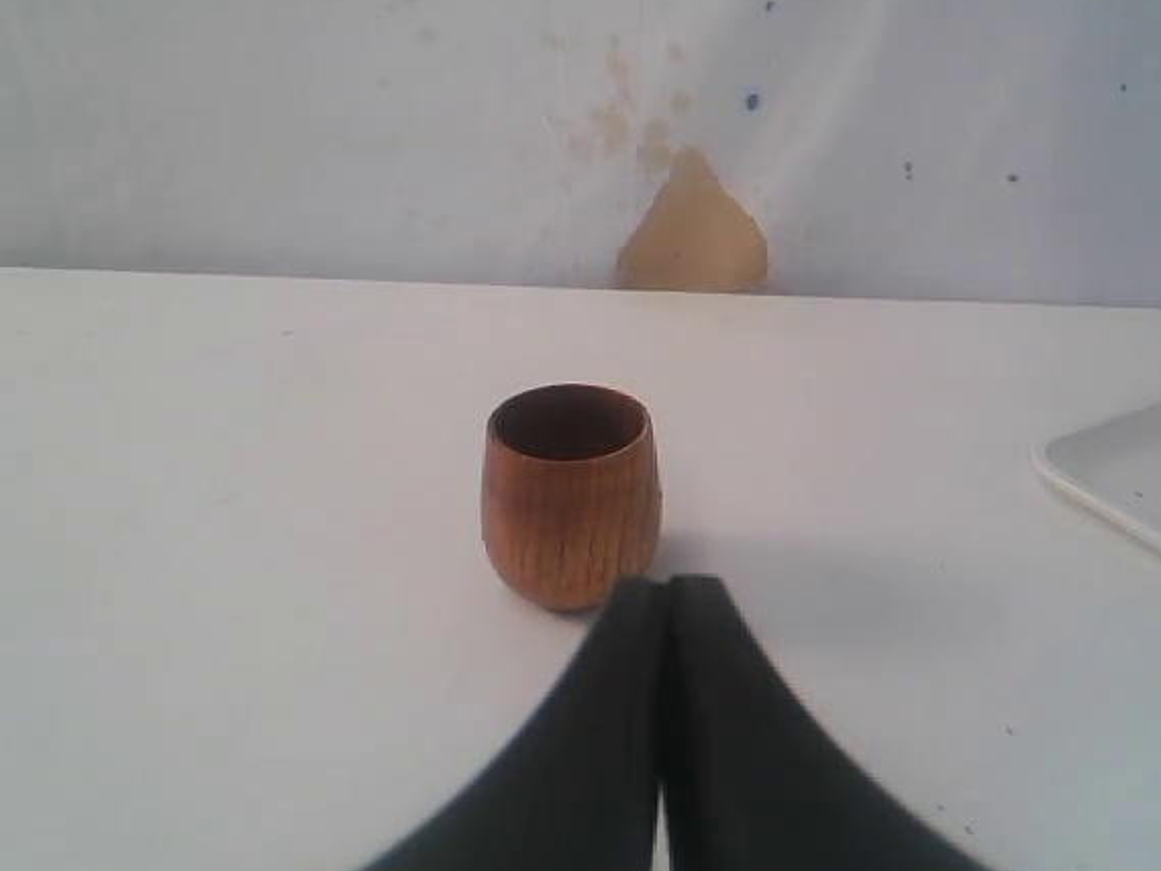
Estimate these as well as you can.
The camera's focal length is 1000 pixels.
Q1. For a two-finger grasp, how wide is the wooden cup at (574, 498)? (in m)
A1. It measures about 0.071 metres.

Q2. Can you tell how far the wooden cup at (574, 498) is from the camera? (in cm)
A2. The camera is 37.6 centimetres from the wooden cup at (574, 498).

